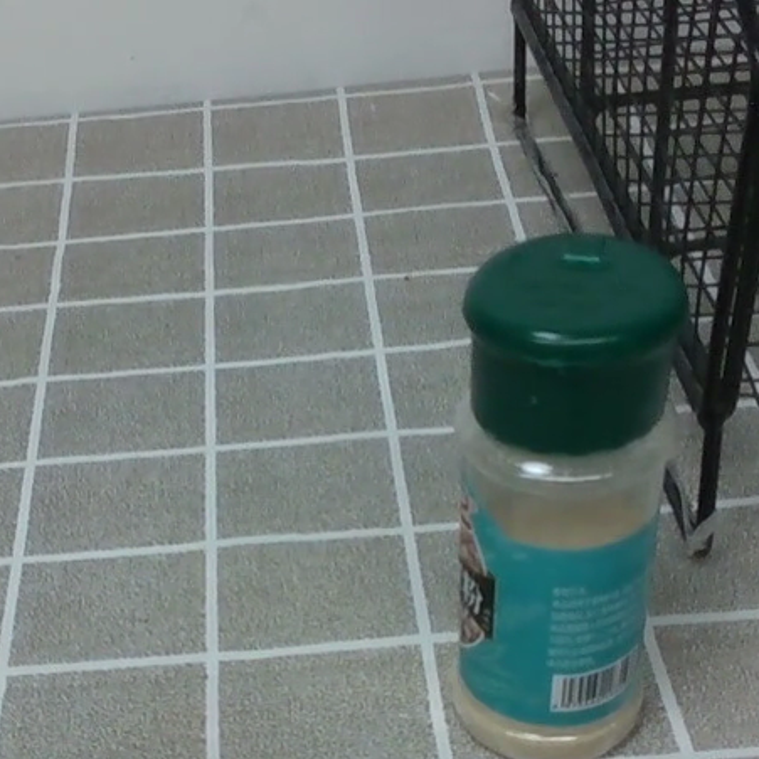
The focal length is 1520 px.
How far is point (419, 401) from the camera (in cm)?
41.1
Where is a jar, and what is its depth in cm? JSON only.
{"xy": [564, 507], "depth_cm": 26.8}
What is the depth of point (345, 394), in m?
0.416
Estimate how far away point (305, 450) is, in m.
0.399
